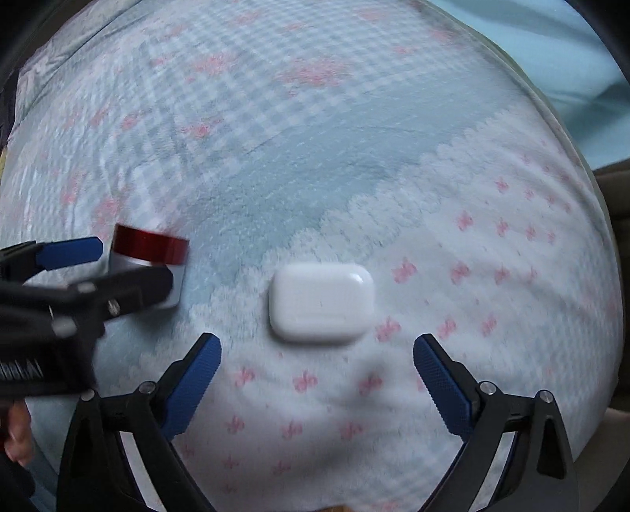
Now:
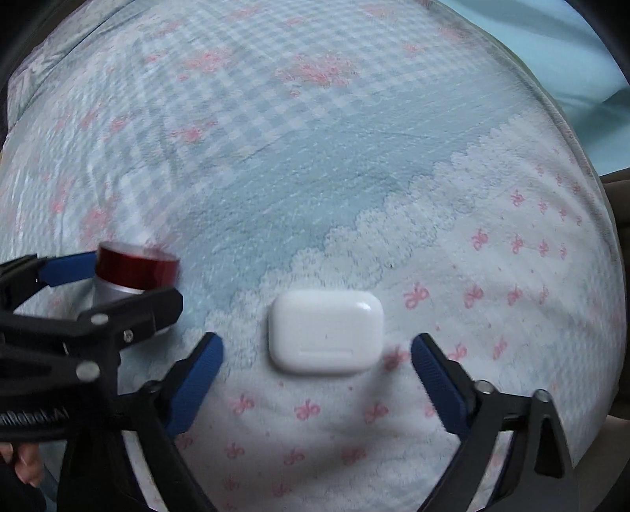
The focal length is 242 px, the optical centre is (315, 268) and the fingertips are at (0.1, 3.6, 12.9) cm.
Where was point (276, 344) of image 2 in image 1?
[276, 314]
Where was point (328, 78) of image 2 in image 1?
[323, 80]
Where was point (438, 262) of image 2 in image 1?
[425, 241]
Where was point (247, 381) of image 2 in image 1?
[249, 352]
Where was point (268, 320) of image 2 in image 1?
[269, 293]
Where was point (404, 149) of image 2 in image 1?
[393, 142]
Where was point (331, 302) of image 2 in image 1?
[326, 274]
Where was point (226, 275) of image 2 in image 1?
[232, 253]
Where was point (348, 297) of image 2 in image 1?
[341, 270]
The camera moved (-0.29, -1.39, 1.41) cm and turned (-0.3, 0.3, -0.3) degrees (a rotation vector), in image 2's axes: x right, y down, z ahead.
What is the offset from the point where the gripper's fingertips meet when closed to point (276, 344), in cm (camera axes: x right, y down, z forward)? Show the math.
Same point in image 1: (276, 314)
Lens distortion: too large to triangulate
Estimated depth ≈ 11.1 cm
Right of the camera ≈ -1.9 cm
Down from the camera ≈ 3.7 cm
From the fingertips = (right, down, depth) − fingertips = (-1.9, 3.7, 11.1) − (0.1, 3.6, 12.9) = (-2.0, 0.1, -1.8) cm
If I closed now, would that point be between the fingertips? yes
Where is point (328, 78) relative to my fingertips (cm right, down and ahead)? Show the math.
Same point in image 1: (323, 80)
Lens distortion: too large to triangulate
Estimated depth ≈ 13.5 cm
Right of the camera ≈ 1.0 cm
Down from the camera ≈ -13.7 cm
From the fingertips = (right, down, depth) − fingertips = (1.0, -13.7, 13.5) − (0.1, 3.6, 12.9) = (0.9, -17.3, 0.6) cm
If I closed now, would that point be between the fingertips? no
